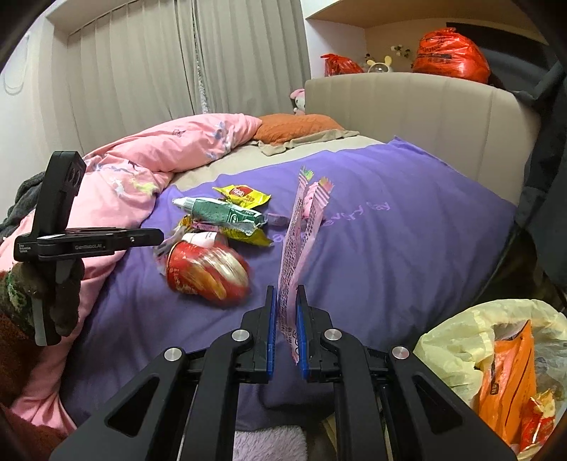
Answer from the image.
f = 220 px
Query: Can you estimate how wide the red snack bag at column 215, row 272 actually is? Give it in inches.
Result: ~2.7 in
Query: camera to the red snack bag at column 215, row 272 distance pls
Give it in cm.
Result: ~24.7 cm
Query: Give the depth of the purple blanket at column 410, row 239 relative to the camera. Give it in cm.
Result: ~31.4 cm
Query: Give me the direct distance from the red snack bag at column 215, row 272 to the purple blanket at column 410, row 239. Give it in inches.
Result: ~11.6 in
